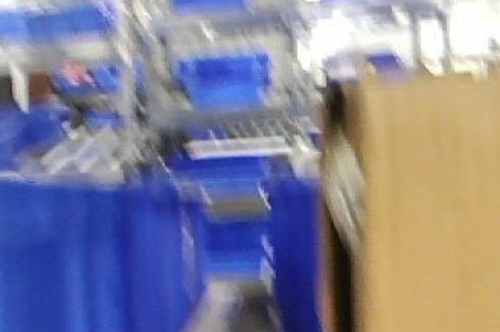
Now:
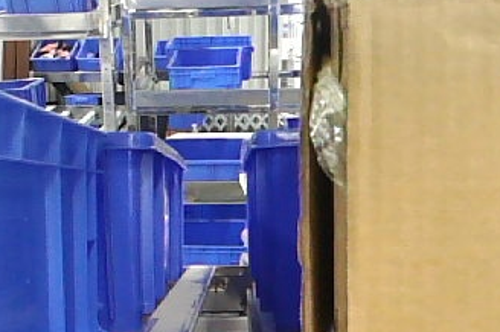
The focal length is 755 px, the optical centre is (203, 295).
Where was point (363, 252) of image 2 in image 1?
[378, 317]
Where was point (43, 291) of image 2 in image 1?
out of view
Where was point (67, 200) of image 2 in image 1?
[87, 254]
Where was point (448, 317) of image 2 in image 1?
out of view
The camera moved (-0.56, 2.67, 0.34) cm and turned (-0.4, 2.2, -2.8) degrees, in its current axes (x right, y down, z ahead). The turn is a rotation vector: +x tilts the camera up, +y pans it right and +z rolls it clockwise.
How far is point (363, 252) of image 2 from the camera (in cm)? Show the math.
In image 1: (378, 317)
Lens distortion: small
With the camera's turn undone = (378, 317) rotated by (0.4, -2.2, 2.8) degrees = (347, 319)
Parallax in y = 319 - 252 = 67 px
Pixels from centre = 319 - 295 = 24 px
Depth = (focal length * move down - pixels from centre * move ahead) / parallax = (755 * 2.67 - 24 * 0.34) / 67 = (2015.85 - 8.16) / 67 = 2007.69 / 67 = 30.0 cm
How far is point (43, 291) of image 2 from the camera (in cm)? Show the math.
In image 1: out of view, so can't triangulate
Depth by eye ~ 43.8 cm
